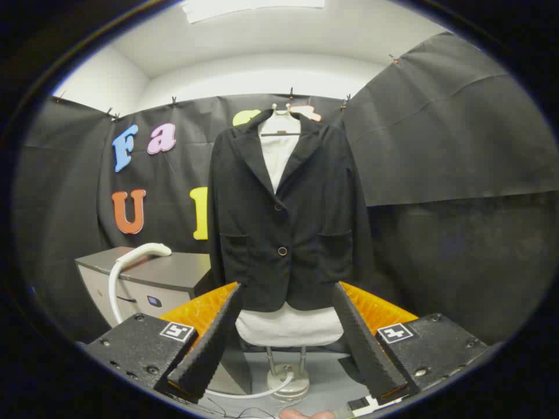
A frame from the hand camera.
The surface at (212,319) and the surface at (315,84) are 144.4 cm apart.
The distance from the camera to the surface at (340,89) is 102.2 cm.
The distance from the camera to the surface at (360,125) is 84.4 cm.
Looking through the camera, the surface at (212,319) is about 8.8 cm away.
